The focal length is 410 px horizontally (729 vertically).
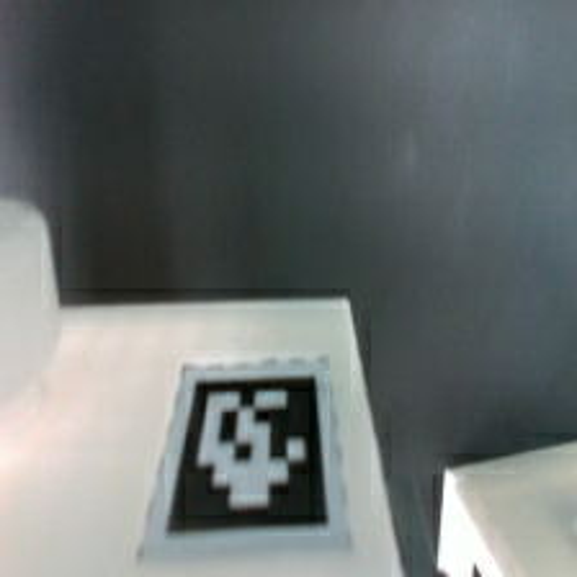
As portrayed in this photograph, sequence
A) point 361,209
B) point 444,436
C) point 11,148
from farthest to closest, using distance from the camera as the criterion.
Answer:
1. point 444,436
2. point 361,209
3. point 11,148

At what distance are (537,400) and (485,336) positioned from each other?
0.03m

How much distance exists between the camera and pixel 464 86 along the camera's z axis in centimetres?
14.3

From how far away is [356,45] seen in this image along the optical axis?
133 millimetres

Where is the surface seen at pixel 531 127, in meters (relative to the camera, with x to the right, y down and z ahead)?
(0.089, -0.033, 0.151)

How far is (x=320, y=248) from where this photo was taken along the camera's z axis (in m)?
0.14

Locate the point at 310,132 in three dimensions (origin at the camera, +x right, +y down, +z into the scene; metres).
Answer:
(0.006, -0.028, 0.135)

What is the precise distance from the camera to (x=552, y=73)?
14.9 centimetres

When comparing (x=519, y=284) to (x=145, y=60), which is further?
(x=519, y=284)

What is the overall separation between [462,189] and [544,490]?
88 millimetres

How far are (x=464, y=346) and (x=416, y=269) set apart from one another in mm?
30

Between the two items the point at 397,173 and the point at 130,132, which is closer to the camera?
the point at 130,132

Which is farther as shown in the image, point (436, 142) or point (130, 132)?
point (436, 142)

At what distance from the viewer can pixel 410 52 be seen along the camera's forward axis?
0.449 feet

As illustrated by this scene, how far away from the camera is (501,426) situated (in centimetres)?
17.4

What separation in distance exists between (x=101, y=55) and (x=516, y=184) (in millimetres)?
145

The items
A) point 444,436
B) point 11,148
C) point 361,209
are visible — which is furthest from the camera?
point 444,436

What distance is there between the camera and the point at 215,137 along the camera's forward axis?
129 mm

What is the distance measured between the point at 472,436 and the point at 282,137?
109 mm

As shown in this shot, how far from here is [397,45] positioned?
13.6 centimetres

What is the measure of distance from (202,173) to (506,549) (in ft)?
0.46

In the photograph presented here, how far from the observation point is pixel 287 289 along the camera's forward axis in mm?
143

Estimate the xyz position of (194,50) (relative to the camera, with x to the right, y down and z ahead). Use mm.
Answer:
(-30, -40, 123)
